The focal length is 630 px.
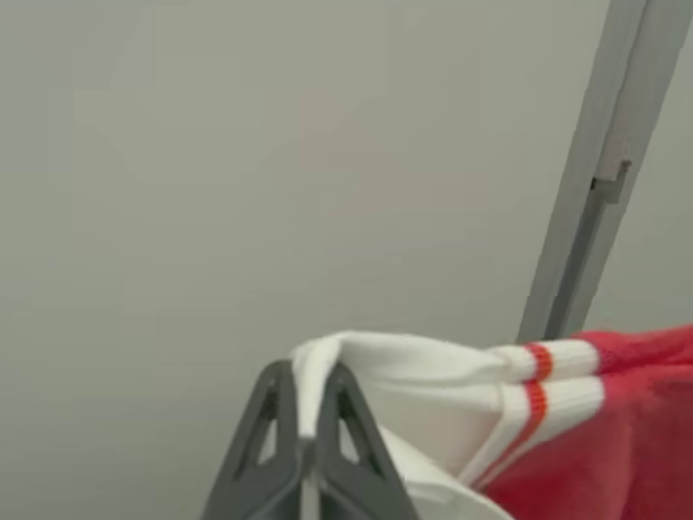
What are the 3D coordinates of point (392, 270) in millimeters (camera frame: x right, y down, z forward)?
(29, 8, 405)

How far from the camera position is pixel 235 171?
1.144 ft

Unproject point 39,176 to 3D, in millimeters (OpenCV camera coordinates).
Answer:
(-154, -42, 317)

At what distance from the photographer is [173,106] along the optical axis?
1.066 feet

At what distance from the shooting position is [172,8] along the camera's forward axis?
0.305 metres

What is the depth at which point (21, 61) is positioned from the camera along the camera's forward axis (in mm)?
295

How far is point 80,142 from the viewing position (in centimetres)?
31.7

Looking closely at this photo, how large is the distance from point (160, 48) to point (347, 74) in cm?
9.6

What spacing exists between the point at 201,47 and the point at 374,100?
96mm

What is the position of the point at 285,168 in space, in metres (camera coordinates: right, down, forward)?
(-0.034, -0.049, 0.357)

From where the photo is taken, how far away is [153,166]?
13.12 inches

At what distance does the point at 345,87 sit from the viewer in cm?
34.9

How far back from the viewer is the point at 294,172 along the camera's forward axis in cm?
35.9

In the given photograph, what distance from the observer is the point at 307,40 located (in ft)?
1.091
